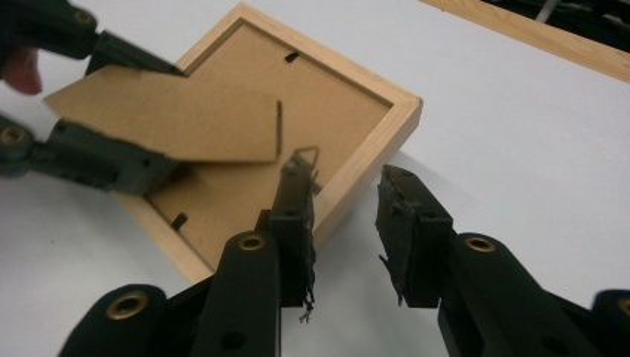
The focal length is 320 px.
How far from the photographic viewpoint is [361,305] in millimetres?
150

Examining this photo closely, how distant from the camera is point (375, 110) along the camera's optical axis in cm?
14.7

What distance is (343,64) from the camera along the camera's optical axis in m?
0.155

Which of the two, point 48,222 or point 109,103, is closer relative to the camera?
point 109,103

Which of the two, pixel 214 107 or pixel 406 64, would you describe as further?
pixel 406 64

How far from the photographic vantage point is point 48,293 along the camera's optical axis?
0.148 meters

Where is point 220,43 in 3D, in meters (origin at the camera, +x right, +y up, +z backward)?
(-0.052, 0.074, -0.177)

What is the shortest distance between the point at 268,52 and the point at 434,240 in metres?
0.136

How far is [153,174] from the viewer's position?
0.120 metres

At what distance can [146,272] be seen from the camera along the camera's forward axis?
15.5cm

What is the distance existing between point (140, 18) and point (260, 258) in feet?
1.027

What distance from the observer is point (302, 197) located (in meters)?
0.084

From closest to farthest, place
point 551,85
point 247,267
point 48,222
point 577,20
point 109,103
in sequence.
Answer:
point 247,267
point 109,103
point 48,222
point 551,85
point 577,20

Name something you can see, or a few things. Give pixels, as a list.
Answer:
- small triangular metal hanger (303,156)

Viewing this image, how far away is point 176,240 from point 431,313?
11.9 centimetres

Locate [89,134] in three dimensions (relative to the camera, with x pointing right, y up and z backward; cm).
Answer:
(-7.6, 1.5, -10.8)

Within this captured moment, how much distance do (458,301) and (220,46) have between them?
0.553 feet

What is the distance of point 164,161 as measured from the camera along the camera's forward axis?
0.399 ft
